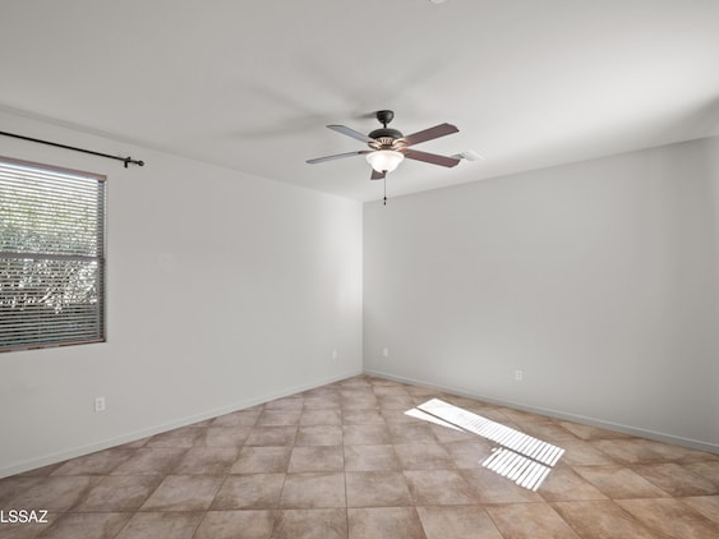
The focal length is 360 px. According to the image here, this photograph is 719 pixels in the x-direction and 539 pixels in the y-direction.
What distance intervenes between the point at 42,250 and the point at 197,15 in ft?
7.80

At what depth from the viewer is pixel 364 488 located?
8.61 feet

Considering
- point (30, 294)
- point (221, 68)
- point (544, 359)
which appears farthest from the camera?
point (544, 359)

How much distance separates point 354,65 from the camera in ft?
7.06

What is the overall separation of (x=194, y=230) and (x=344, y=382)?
3.02 metres

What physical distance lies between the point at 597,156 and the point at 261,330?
165 inches

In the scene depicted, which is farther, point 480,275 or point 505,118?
point 480,275

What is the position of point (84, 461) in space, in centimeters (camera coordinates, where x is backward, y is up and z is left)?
(-290, -159, 227)

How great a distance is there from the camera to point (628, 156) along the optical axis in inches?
146

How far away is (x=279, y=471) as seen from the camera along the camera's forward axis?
283cm

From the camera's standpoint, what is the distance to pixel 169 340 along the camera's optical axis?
361 centimetres

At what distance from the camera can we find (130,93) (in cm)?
245

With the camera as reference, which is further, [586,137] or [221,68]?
[586,137]

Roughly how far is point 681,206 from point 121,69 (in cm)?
463

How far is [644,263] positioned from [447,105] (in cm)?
259

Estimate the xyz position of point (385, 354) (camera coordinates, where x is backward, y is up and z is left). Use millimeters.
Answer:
(-5629, -1315, -385)

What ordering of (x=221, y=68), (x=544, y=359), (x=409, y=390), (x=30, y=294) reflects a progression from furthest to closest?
(x=409, y=390), (x=544, y=359), (x=30, y=294), (x=221, y=68)

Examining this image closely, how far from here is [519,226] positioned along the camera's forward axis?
4391 millimetres

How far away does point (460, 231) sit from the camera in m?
4.86

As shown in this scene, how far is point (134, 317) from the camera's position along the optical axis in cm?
337

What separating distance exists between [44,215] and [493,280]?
462 cm

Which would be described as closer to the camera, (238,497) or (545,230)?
(238,497)

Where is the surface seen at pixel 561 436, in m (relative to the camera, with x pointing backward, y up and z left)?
(-3.61, -1.62, -1.95)
